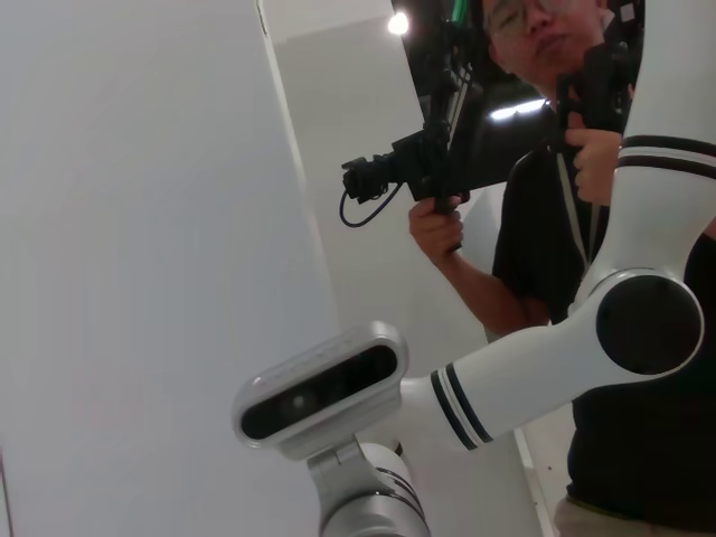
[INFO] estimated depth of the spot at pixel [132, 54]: 775 mm
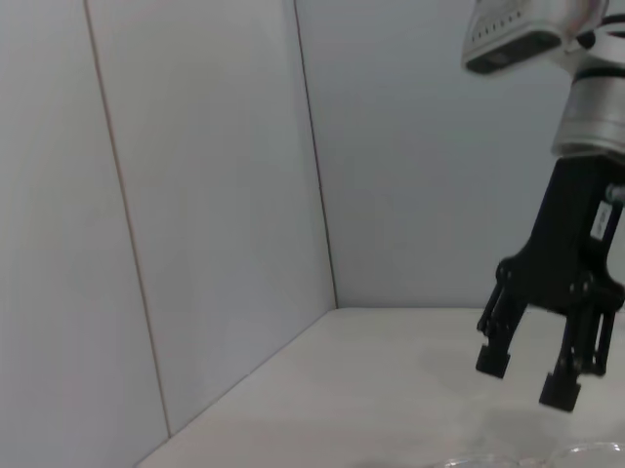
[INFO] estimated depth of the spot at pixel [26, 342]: 426 mm
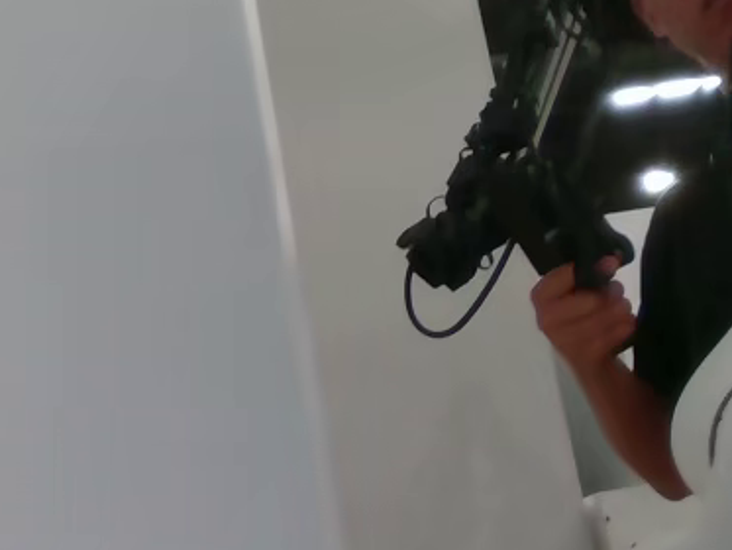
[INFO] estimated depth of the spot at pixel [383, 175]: 1453 mm
